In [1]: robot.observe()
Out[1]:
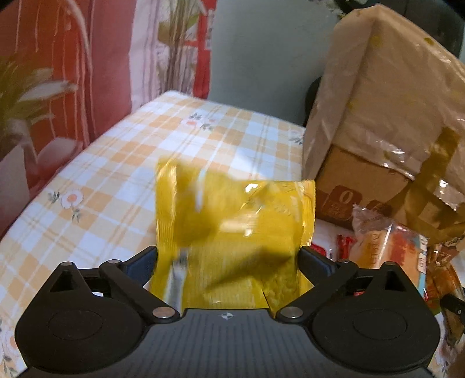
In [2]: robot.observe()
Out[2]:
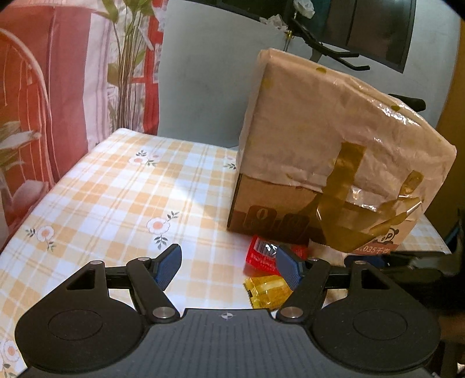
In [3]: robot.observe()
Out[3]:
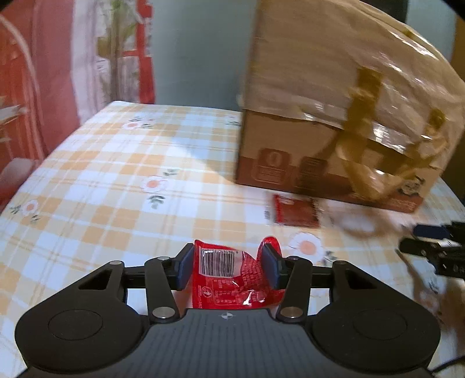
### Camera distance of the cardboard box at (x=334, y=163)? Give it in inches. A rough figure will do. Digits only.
8

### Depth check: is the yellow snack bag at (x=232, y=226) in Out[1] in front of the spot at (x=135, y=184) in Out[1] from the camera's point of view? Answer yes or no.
yes

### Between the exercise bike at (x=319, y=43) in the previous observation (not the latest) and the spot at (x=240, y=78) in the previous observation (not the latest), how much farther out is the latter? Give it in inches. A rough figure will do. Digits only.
16

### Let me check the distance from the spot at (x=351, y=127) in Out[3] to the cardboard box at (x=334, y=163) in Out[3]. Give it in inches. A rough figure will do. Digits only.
2

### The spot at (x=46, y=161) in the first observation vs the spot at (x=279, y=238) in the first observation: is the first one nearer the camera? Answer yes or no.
no

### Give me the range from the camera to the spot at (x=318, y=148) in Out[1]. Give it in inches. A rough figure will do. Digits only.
9

